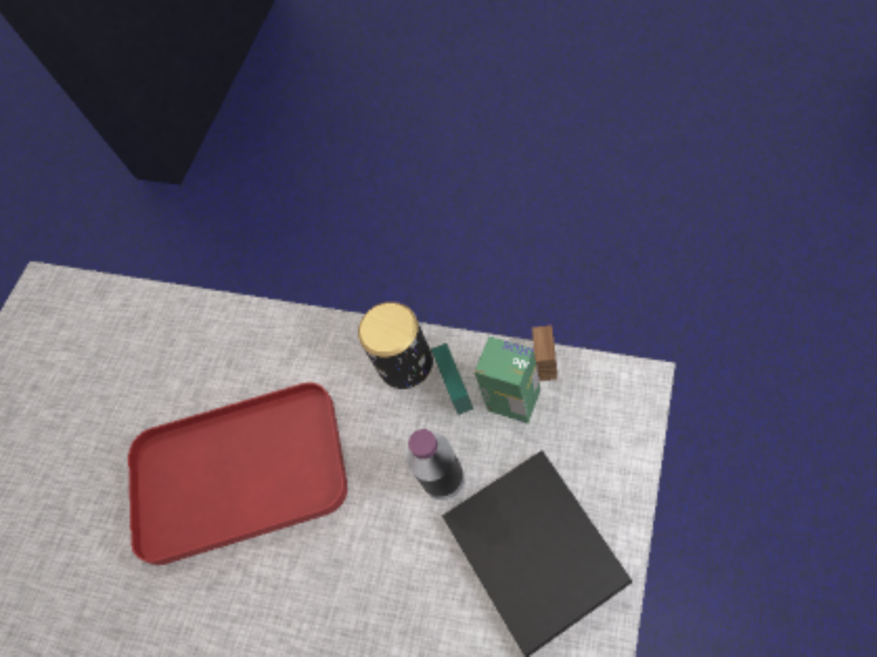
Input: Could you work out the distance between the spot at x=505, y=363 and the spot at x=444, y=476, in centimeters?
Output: 14.4
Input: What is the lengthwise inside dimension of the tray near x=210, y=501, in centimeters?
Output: 25.7
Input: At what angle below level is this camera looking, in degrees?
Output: 61
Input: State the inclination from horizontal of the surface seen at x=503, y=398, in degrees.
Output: 90
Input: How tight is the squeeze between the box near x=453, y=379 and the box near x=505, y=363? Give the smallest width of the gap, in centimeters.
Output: 1.8
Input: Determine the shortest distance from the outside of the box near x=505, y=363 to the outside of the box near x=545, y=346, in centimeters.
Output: 1.0
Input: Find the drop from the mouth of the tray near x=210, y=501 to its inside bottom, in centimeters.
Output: 1.9
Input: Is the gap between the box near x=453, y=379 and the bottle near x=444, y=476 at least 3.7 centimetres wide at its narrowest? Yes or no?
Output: Yes
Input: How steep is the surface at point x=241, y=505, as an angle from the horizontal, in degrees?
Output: 0
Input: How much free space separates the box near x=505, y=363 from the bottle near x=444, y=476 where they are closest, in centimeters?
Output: 7.4
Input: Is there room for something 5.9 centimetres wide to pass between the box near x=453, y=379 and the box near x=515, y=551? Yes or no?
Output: Yes
